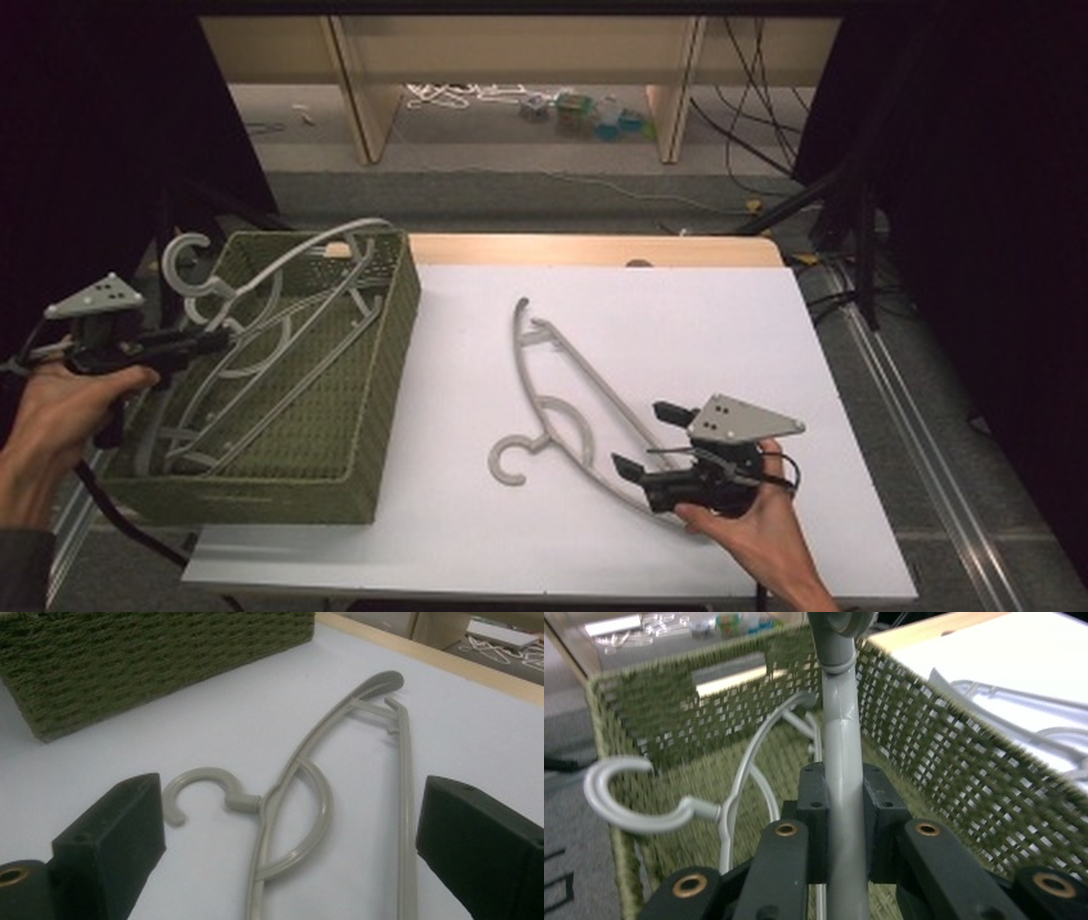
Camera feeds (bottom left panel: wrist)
In the comparison between the surface at (239, 710) and the surface at (84, 906), the closer to the camera is the surface at (84, 906).
The estimated depth of the surface at (255, 709) from the camera is 37.1 centimetres.
The distance between the lens and the basket at (145, 650) is 34.6 centimetres.
